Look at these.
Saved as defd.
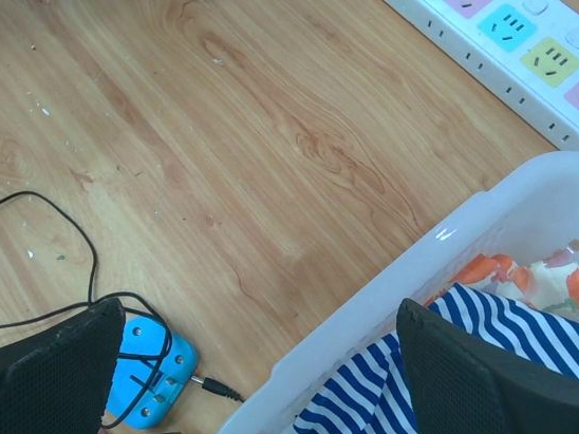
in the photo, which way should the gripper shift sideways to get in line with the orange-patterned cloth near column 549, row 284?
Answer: Right.
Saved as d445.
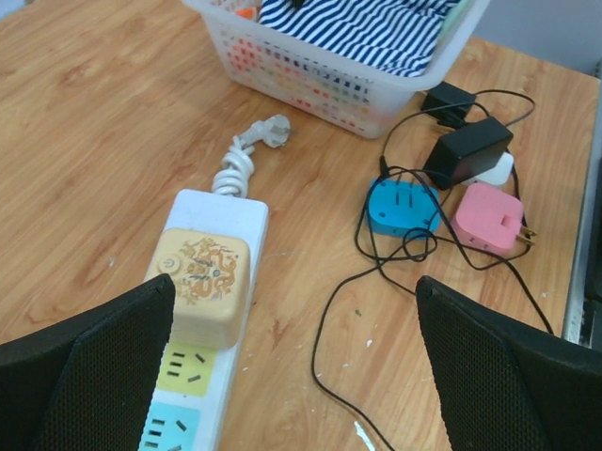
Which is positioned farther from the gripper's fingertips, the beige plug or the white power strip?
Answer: The white power strip.
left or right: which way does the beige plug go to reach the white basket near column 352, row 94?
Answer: Right.
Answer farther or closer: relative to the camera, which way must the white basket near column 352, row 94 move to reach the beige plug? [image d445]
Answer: Closer.
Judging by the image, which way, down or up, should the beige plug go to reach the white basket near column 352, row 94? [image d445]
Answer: Up.
